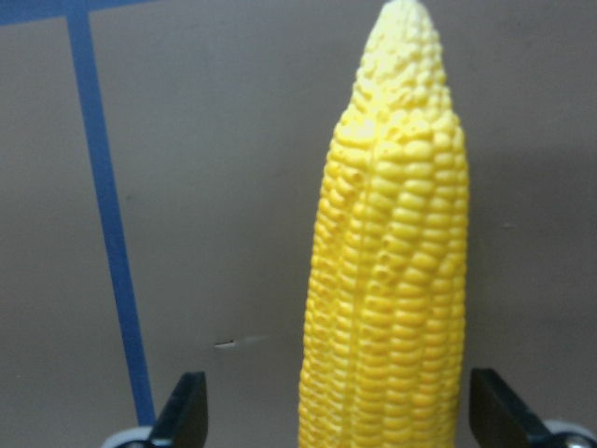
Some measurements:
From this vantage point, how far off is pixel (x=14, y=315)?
20.5 cm.
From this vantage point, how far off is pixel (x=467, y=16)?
13.2 cm.
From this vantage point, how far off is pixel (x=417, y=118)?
10.4 cm.
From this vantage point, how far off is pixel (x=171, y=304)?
18.3 cm.
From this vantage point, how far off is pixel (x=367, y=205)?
10.9 cm.
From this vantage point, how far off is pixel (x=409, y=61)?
10.4 cm.
